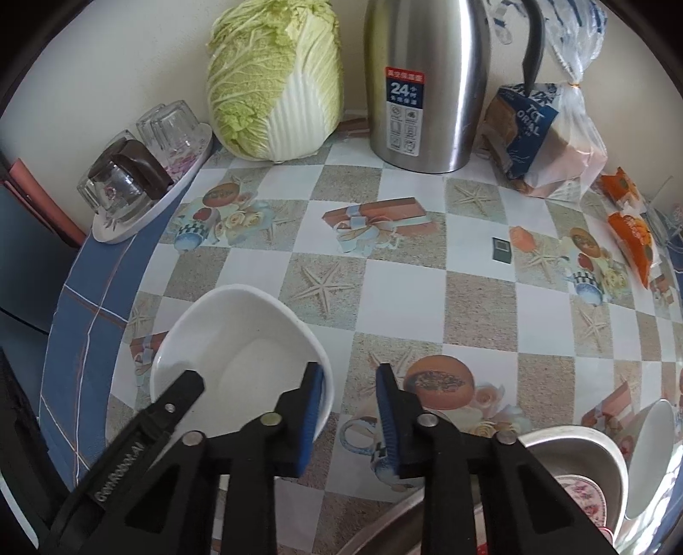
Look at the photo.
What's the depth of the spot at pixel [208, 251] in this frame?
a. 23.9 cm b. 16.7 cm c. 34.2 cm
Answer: a
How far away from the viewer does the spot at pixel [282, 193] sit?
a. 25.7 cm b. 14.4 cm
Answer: a
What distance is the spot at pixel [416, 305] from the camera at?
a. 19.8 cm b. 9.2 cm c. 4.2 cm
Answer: a
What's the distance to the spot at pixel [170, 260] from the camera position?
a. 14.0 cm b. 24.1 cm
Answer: b
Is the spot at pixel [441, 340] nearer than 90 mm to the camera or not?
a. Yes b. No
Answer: b
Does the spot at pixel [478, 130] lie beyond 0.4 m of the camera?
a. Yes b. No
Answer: b
